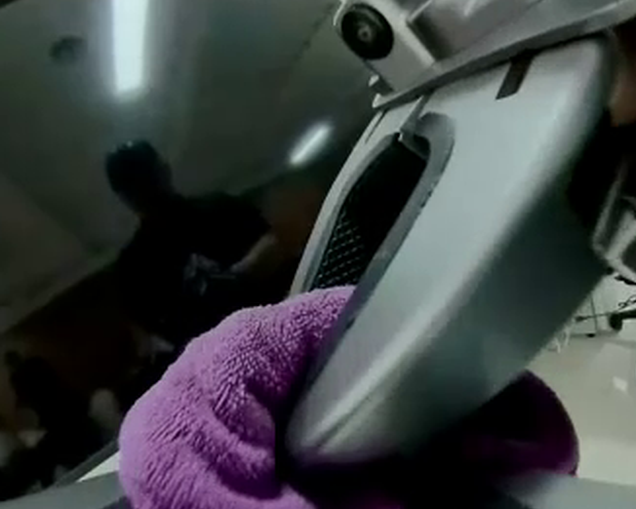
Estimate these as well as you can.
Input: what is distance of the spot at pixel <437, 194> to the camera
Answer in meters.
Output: 0.069 m from the camera.
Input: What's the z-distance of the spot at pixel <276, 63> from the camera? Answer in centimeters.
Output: That's 48.4 cm.
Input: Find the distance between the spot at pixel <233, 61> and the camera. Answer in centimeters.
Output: Roughly 44.6 cm.
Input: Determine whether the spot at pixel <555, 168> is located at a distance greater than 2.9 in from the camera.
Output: no
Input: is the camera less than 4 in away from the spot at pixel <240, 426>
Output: yes
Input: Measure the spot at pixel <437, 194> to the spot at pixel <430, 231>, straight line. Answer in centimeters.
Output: That's roughly 1.1 cm.
